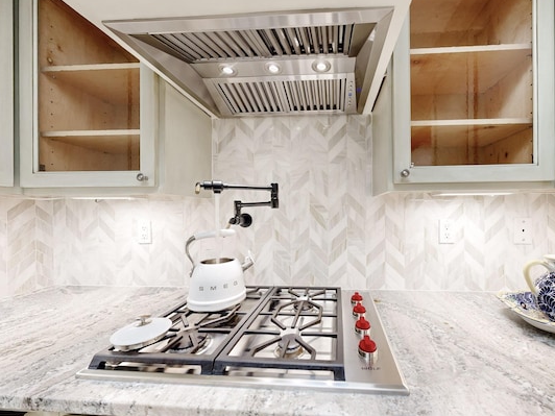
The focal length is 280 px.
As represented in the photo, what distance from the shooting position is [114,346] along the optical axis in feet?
2.32

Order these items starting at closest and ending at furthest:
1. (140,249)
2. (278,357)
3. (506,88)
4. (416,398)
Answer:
(416,398) → (278,357) → (506,88) → (140,249)

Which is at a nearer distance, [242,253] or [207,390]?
[207,390]

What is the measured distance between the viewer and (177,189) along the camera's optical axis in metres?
1.07

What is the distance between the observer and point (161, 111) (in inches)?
39.6

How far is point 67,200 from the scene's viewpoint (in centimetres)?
142

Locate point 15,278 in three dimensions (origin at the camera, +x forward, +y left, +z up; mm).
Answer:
(1347, 1163, -317)

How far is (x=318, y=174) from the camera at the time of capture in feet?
4.10

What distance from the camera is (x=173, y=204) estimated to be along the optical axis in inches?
52.7

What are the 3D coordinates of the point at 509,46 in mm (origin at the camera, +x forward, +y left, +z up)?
(847, -750, 521)

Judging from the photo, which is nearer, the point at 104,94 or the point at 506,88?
the point at 506,88

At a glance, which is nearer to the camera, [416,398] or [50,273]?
[416,398]

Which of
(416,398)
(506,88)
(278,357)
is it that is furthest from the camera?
(506,88)

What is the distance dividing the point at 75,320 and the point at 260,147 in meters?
0.94

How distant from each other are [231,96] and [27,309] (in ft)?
3.67

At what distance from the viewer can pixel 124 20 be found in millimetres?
731

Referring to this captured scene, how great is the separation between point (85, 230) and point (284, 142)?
1036mm

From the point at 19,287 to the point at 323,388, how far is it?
1.49 meters

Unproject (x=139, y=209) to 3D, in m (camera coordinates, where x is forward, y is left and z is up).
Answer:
(1.36, 0.64, 0.00)

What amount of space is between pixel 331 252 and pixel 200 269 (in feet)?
1.91

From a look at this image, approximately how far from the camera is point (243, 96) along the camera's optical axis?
1.07m

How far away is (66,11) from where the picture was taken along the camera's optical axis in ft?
3.58

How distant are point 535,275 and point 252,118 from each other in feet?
4.59
